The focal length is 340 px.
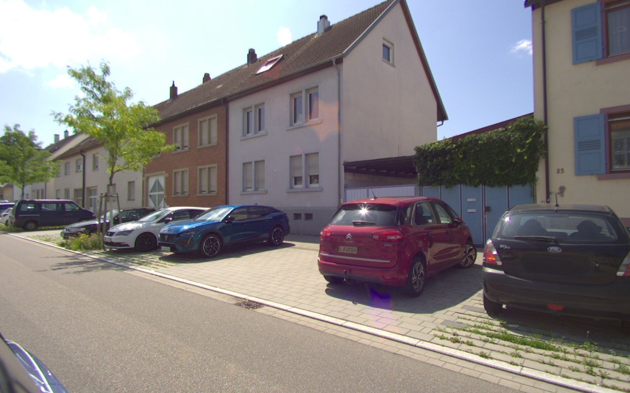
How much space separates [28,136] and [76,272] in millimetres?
22703

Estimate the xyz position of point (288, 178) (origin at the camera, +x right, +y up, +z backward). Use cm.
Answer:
(-125, 85, -1623)

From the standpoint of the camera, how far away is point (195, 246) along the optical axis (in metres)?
9.46

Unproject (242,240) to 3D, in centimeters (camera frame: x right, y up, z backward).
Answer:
(-227, -135, -1072)

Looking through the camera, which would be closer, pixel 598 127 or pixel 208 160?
pixel 598 127

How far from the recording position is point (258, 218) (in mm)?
11424

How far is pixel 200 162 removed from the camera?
21.2m

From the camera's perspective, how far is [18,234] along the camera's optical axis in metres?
19.5

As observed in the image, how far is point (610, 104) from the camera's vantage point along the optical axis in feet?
29.1

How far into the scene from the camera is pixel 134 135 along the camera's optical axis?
13.4 meters

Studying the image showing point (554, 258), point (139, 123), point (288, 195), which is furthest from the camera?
point (288, 195)

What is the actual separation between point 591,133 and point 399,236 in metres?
7.38

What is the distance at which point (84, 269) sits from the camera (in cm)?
842

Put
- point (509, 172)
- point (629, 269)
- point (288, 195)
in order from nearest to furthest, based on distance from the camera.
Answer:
point (629, 269), point (509, 172), point (288, 195)

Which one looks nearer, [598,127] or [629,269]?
[629,269]

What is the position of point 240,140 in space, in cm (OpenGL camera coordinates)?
(-402, 296, -1853)

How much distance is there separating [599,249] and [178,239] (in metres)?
8.84

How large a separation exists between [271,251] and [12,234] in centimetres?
1853

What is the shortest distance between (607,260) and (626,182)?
697 cm

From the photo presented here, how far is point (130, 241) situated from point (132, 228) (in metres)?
0.43

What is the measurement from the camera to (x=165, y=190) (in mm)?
23967

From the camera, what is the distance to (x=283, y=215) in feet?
40.7

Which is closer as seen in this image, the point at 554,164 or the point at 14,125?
the point at 554,164
